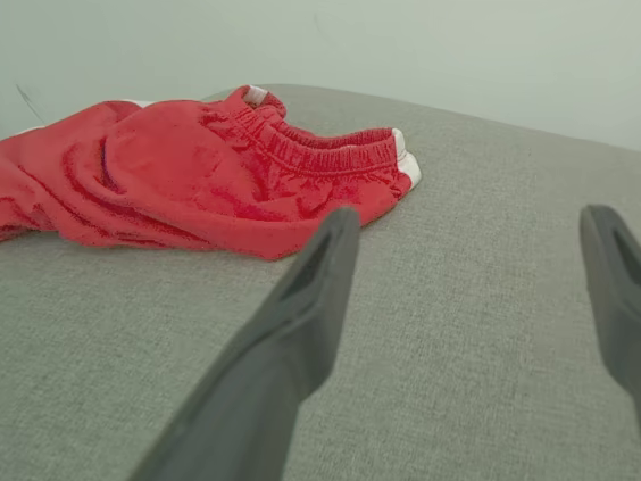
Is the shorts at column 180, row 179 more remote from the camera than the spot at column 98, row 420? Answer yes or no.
Yes.
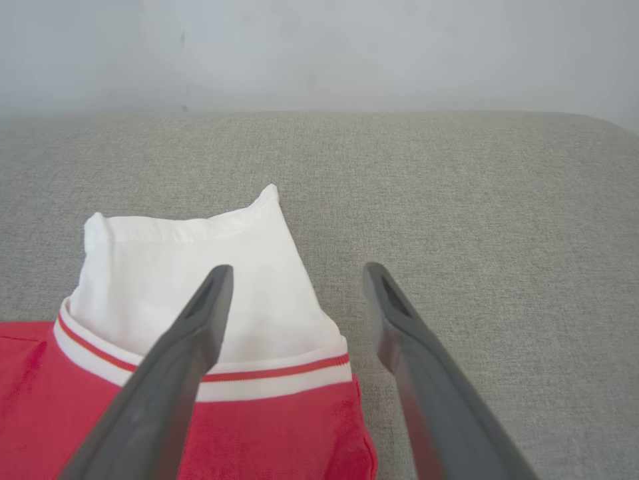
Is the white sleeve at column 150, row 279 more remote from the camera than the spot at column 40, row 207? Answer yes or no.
No.
